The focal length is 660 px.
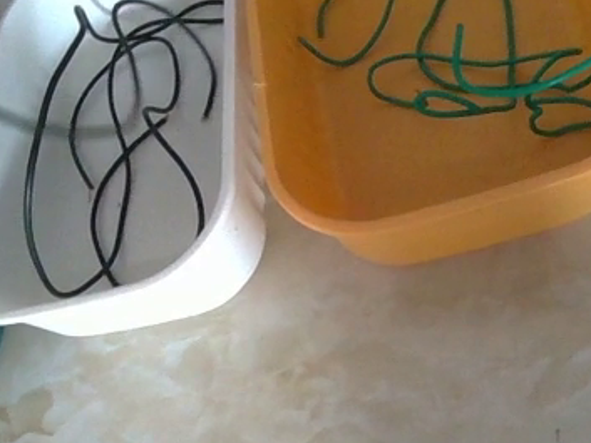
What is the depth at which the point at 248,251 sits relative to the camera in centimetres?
32.0

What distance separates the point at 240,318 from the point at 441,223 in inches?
5.01

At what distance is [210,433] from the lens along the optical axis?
31.0 cm

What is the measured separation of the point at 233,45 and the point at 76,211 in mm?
152

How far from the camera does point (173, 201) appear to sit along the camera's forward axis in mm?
379

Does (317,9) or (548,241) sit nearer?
(548,241)

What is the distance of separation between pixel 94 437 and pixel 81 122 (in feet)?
0.676

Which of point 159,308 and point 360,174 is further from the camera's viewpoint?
point 360,174

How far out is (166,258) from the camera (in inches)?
14.30

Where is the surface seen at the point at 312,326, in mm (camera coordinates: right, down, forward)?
(8, 51, 315)

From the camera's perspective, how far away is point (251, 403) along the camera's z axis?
12.17 inches

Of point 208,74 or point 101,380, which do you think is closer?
point 101,380

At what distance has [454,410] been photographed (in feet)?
0.894

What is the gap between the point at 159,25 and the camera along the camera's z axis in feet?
1.460

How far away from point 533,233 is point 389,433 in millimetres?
107

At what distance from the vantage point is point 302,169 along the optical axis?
12.16 inches

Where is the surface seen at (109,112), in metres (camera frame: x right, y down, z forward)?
(-0.120, -0.070, 0.432)
